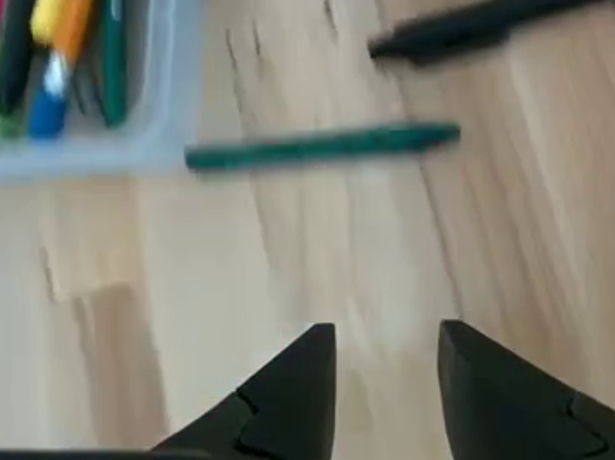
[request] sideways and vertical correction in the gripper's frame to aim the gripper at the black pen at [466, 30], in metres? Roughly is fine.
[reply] Right: 0.03 m, then up: 0.06 m.
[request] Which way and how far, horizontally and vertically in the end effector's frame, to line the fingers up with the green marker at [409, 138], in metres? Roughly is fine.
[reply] Right: 0.01 m, then up: 0.03 m.
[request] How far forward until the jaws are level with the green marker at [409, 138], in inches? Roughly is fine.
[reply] 3 in.
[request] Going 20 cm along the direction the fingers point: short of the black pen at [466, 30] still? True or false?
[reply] False.
